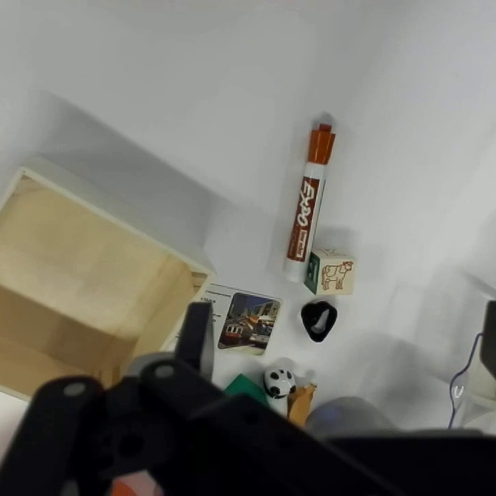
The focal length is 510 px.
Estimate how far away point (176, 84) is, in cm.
34.8
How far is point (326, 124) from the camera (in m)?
0.373
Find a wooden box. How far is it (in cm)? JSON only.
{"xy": [45, 262], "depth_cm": 35.7}
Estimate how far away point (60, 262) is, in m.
0.359
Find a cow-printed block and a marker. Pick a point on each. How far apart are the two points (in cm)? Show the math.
Cow-printed block: pixel (333, 274), depth ≈ 38.6 cm
Marker: pixel (306, 207), depth ≈ 37.7 cm
Difference in the image plane ≈ 5.5 cm
Depth difference = 38.6 - 37.7 = 0.9 cm
Total distance = sqrt(difference in the image plane^2 + depth difference^2) = sqrt(5.5^2 + 0.9^2) = 5.6 cm
